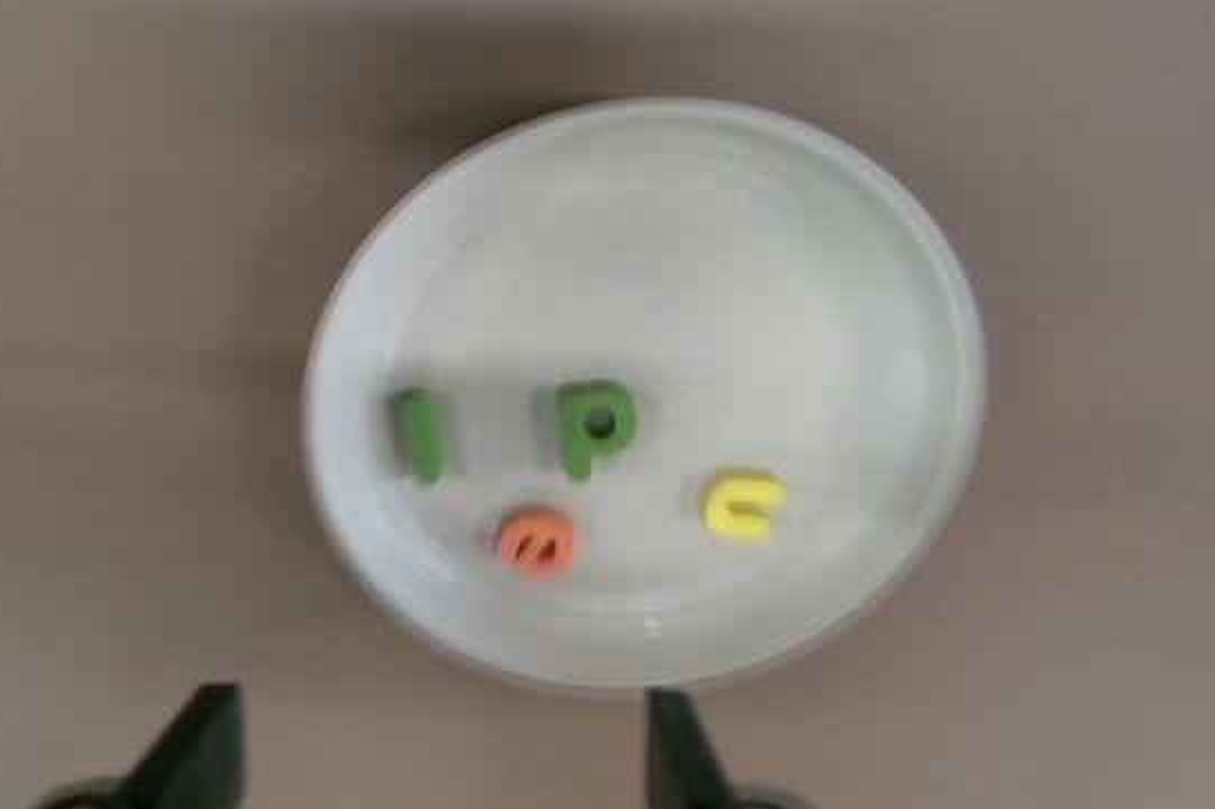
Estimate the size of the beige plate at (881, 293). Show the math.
True size ≈ 20.3 cm
Opposite edges: (304, 395), (984, 395)
Size in the image = 984 − 304 = 680 px
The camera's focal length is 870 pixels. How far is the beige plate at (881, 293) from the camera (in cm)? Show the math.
Distance = focal length × true size ÷ size in the image = 870 × 20.3 ÷ 680 = 26.0 cm
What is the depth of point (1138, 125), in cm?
24.2
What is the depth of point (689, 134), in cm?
23.2
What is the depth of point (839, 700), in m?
0.345
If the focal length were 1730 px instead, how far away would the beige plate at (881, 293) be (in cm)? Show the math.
Distance = focal length × true size ÷ size in the image = 1730 × 20.3 ÷ 680 = 51.6 cm
